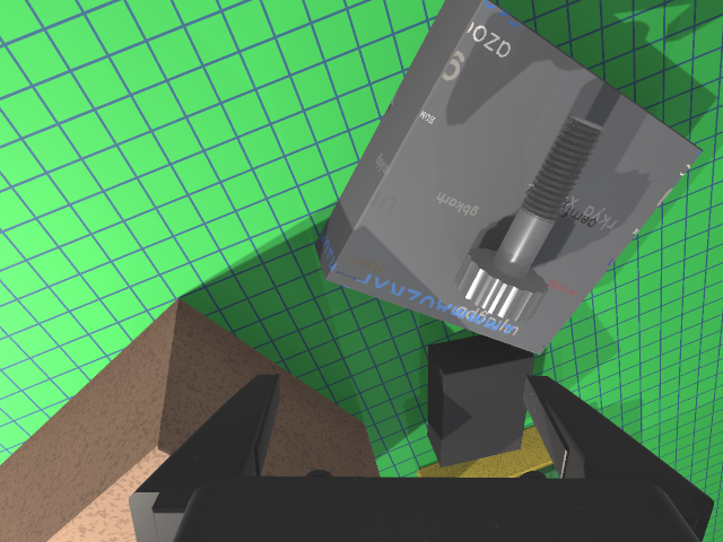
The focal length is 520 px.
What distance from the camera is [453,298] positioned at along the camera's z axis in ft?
0.843

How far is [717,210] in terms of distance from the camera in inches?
12.39

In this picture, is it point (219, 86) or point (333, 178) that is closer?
point (219, 86)

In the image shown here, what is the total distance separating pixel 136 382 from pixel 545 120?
213 mm

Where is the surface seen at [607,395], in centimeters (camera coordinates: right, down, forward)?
(18.2, 9.3, 38.3)

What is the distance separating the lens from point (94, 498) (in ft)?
0.626

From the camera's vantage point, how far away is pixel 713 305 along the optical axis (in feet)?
1.175

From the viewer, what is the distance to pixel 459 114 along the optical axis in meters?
0.209

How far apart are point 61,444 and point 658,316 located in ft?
1.194

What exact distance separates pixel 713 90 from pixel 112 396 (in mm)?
339

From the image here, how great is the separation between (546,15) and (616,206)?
0.310ft

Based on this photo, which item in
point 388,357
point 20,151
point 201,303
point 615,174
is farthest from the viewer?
point 388,357

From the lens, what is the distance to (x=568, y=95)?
0.707ft

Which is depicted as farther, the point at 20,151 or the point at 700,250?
the point at 700,250

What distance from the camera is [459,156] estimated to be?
0.219 metres

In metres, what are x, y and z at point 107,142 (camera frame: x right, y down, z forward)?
(-0.108, -0.054, 0.220)

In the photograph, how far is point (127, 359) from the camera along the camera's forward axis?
0.259 m
